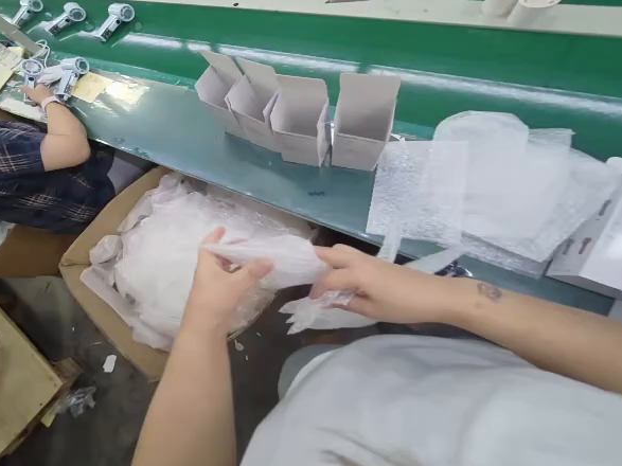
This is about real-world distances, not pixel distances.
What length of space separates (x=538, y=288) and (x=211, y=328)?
0.502 metres

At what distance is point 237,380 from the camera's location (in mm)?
1429

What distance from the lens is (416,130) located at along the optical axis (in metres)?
0.653

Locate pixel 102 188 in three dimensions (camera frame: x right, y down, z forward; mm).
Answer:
(-631, -167, 889)

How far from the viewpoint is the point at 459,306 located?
0.362 meters

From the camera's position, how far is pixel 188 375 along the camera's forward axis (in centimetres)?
34.9

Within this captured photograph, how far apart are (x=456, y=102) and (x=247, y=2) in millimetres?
623

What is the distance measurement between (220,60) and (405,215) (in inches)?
18.07

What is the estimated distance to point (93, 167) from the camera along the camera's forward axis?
841 mm

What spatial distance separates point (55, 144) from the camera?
23.13 inches

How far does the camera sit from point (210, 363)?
35.6cm

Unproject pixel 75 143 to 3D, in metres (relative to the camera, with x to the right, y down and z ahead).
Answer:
(-0.530, -0.260, 0.622)

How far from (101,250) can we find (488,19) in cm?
108.7

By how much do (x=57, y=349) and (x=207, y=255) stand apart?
1.518 metres

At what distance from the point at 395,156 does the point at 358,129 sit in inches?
6.62

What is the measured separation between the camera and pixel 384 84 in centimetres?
42.5

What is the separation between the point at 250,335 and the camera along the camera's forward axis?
1.347 m

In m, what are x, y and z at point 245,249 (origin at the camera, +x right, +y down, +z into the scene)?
(-0.073, 0.025, 0.382)
